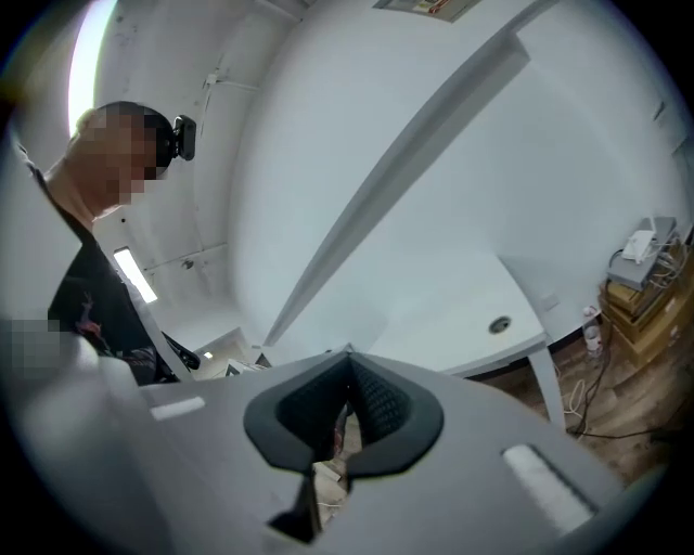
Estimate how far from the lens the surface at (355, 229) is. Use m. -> 1.051
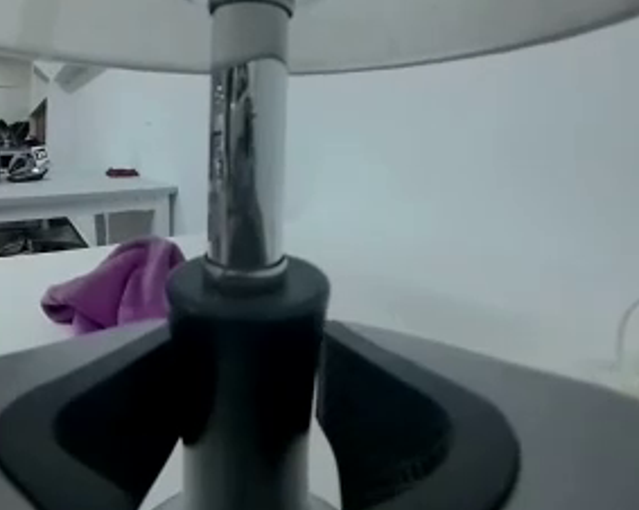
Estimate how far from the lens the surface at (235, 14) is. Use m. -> 0.059
